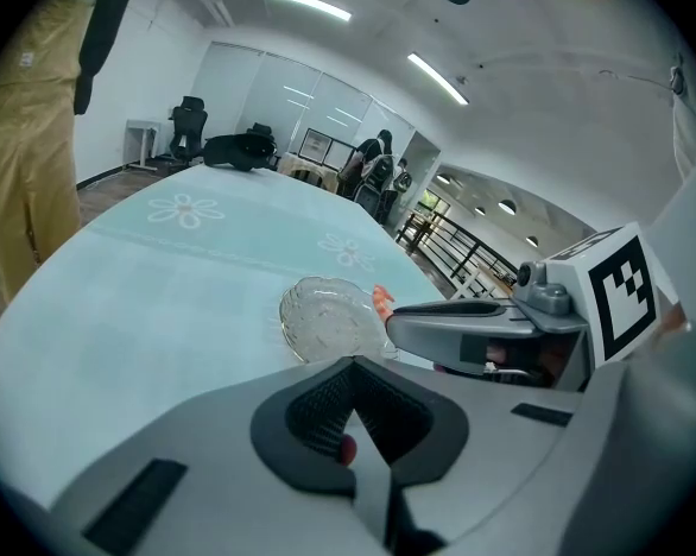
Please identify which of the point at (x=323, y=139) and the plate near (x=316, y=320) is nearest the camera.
the plate near (x=316, y=320)
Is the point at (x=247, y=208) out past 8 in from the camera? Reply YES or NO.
YES
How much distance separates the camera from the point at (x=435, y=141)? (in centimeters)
331.5 cm
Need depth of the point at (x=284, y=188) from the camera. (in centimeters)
62.1 cm
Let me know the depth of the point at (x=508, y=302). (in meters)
0.115 m
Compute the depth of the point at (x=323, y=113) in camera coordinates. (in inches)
98.5 in
